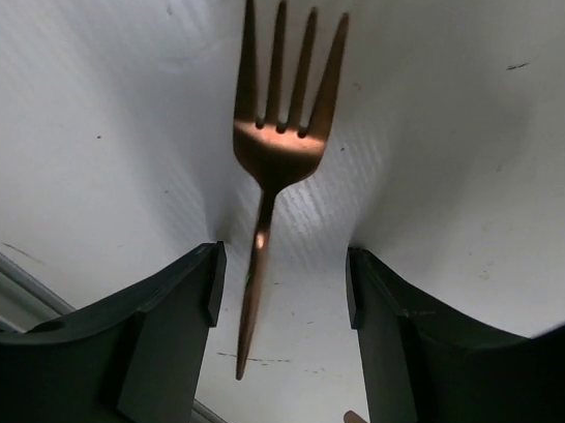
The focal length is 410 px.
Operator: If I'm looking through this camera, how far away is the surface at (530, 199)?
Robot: It's about 5 inches away.
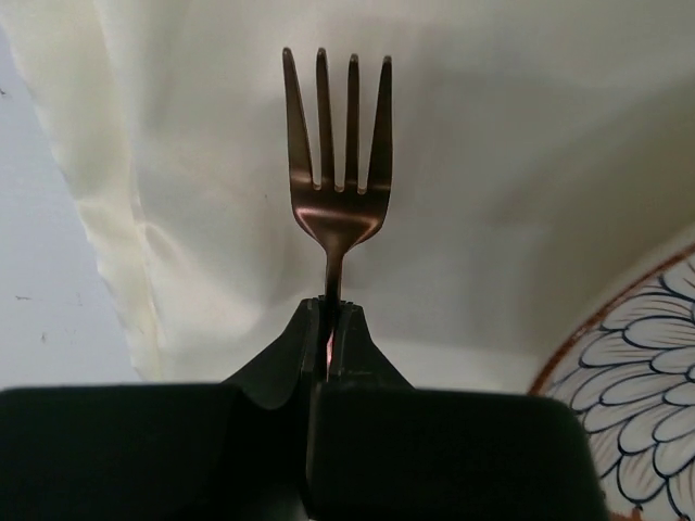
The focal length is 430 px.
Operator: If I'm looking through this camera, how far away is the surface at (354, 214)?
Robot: It's about 4 inches away.
